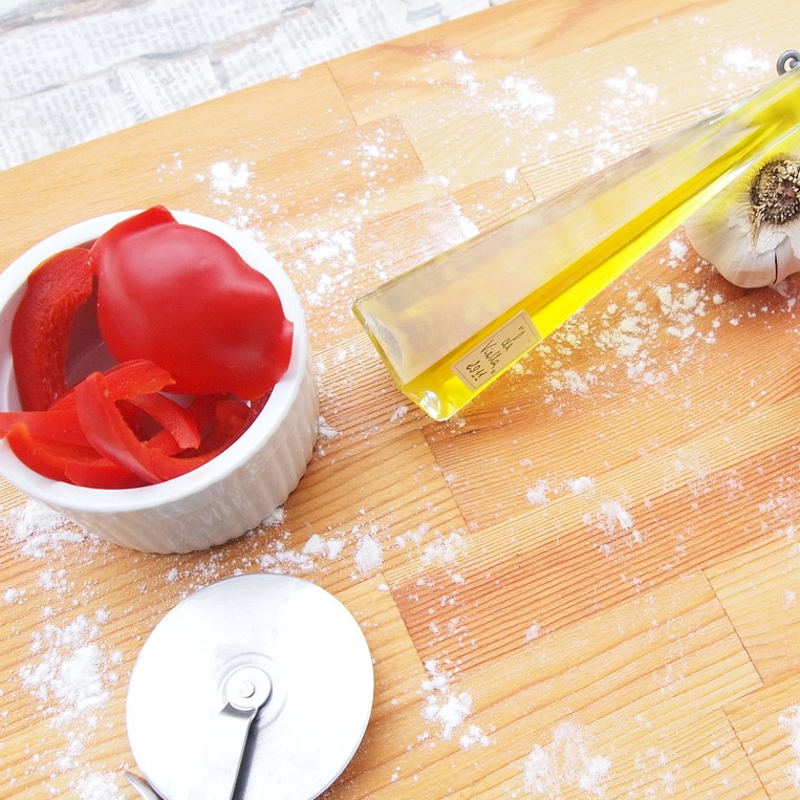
What is the distance between the camera and the point at 129,506? Report lengths in cm. 33.8 centimeters.
quick check: the white ceramic ramekin at 172,499 or the garlic bulb at 786,209 closer to cam? The white ceramic ramekin.
What distance separates the white ceramic ramekin at 172,499 from the garlic bulb at 786,209? Report lengths in cm. 19.0 centimeters.
How far off is the circular metal blade at 292,708 from whoever took this picture? Report lengths in cm. 36.7 centimeters.
How far does the circular metal blade at 292,708 sit from the point at 129,506? Report lengths in cm. 6.9 centimeters.
